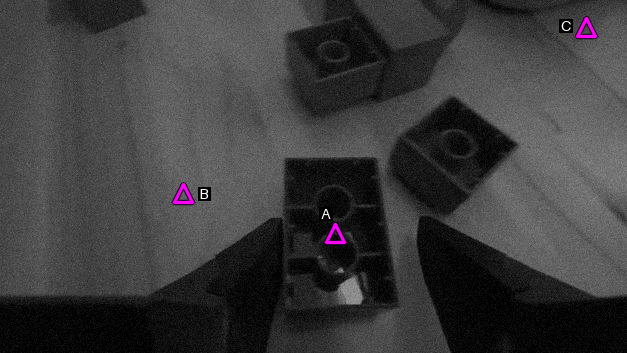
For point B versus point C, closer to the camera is point B.
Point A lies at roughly 9.5 cm from the camera.
